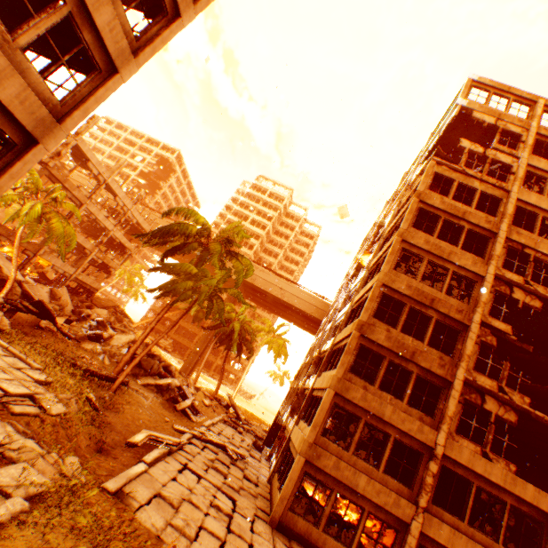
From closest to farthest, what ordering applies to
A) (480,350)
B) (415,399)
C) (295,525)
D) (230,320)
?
(295,525) → (480,350) → (415,399) → (230,320)

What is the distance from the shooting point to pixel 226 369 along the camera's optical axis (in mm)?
65622

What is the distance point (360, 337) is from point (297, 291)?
98.1ft

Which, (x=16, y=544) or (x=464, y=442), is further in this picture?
(x=464, y=442)

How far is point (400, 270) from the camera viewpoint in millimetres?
18990

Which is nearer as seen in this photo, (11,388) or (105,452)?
(11,388)

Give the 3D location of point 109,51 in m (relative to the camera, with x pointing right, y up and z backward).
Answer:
(-4.37, 5.91, -7.61)

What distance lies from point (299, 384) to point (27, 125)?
25.1 meters

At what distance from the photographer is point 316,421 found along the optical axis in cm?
1241

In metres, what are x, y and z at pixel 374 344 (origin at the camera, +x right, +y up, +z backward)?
(4.88, -3.42, -13.82)

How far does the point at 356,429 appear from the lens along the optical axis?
12484 mm

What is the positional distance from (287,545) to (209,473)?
4083 millimetres

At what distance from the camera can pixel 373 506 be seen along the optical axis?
11.4m

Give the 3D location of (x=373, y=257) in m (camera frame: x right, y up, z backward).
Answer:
(7.28, 1.23, -20.90)

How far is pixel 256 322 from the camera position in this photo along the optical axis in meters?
69.7

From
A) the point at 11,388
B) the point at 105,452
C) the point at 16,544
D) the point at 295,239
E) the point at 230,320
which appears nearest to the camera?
the point at 16,544

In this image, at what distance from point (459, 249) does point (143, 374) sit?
73.0 feet

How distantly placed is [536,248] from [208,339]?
133ft

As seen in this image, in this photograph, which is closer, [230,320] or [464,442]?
[464,442]

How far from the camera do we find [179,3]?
882cm

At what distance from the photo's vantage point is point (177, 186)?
79091mm

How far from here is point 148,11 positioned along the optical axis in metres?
9.19

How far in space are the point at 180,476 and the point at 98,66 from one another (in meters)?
13.6
